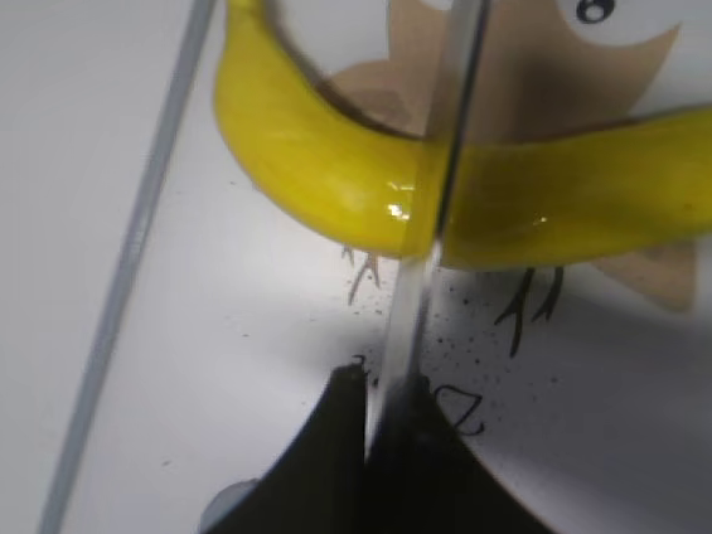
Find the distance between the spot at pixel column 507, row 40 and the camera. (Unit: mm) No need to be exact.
187
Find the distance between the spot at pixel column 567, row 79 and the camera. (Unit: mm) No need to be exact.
184
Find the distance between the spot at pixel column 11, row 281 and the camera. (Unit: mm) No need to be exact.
234
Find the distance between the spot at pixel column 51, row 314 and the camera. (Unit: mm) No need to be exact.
231
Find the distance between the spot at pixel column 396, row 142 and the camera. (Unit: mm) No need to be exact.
168
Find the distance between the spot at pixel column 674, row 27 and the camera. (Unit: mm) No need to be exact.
179
